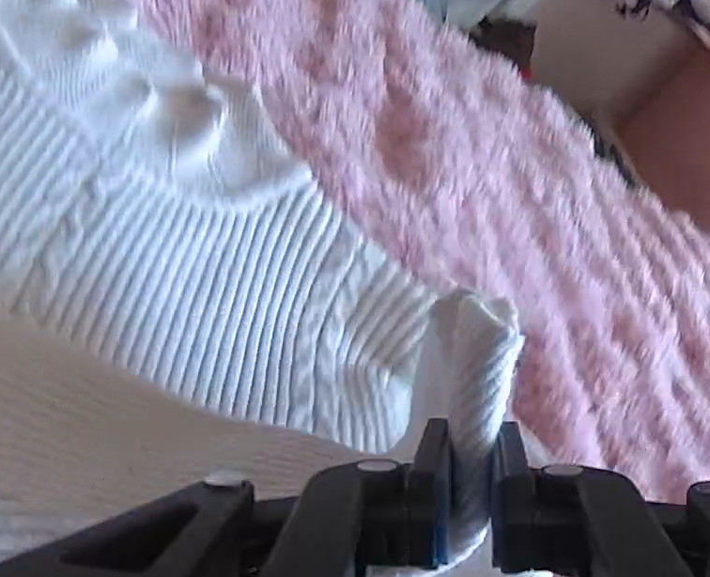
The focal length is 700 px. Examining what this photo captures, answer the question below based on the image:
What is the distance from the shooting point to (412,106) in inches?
18.59

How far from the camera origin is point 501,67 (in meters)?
0.738

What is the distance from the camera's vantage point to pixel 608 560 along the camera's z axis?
0.238 ft

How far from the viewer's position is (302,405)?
0.232m

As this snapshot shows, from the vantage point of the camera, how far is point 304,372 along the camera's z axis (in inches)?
9.59

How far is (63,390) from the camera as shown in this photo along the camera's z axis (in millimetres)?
177

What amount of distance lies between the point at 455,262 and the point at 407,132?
4.84 inches

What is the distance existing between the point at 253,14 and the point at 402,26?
0.265m

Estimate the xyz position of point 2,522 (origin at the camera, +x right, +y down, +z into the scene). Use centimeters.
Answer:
(-8.6, 5.4, 14.5)

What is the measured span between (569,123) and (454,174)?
0.450 metres

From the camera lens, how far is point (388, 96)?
0.482 m

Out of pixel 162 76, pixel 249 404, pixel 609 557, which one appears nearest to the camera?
pixel 609 557

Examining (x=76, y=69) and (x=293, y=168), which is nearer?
(x=76, y=69)

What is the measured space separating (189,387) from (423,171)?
21.5 cm

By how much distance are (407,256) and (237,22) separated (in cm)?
15.5

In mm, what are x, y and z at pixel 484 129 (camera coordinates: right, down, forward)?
(103, -130, 557)

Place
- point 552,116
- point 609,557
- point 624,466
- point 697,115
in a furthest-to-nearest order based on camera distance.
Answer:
point 697,115 → point 552,116 → point 624,466 → point 609,557

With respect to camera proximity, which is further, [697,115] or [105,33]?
[697,115]

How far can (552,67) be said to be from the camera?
5.109 ft

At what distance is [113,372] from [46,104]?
0.108m

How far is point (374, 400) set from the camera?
10.08 inches

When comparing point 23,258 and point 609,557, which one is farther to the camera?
point 23,258

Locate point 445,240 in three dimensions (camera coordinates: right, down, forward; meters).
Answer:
(0.046, -0.025, 0.358)
